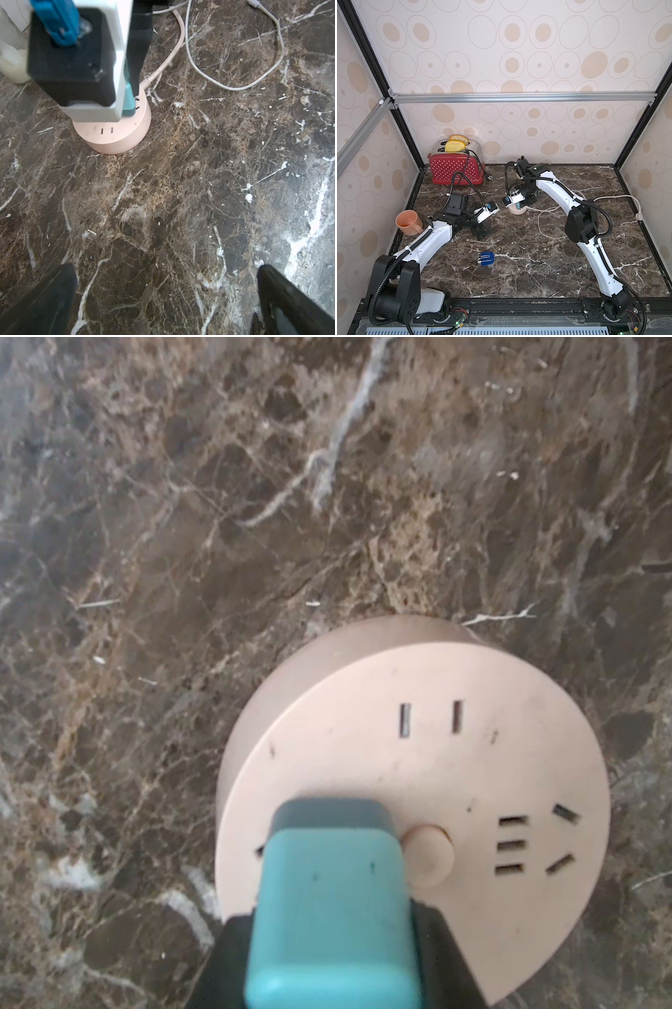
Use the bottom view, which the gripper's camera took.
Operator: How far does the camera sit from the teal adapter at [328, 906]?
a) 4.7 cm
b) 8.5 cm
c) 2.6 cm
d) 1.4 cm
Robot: b) 8.5 cm
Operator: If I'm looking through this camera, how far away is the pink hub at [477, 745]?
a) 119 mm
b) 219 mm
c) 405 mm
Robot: a) 119 mm
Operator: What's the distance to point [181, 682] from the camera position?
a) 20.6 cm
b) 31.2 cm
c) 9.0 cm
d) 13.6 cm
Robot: d) 13.6 cm
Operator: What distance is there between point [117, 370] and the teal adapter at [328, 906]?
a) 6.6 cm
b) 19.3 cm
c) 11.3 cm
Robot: c) 11.3 cm
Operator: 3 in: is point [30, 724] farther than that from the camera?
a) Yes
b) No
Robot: a) Yes
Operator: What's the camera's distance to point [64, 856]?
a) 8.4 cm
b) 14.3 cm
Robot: b) 14.3 cm
